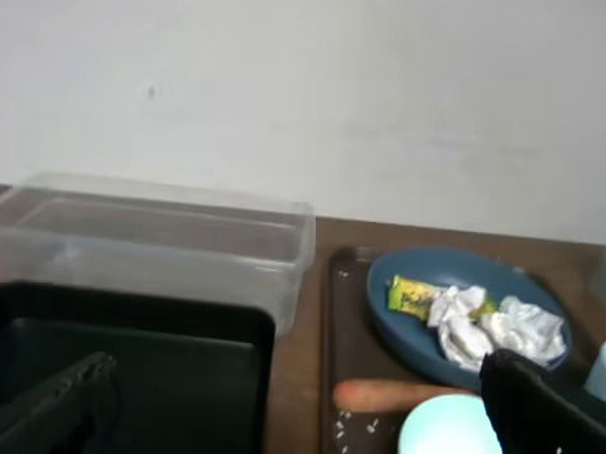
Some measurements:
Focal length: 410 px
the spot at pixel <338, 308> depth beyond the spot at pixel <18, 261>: 87 millimeters
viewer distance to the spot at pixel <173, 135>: 599 millimeters
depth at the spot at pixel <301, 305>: 464 millimeters
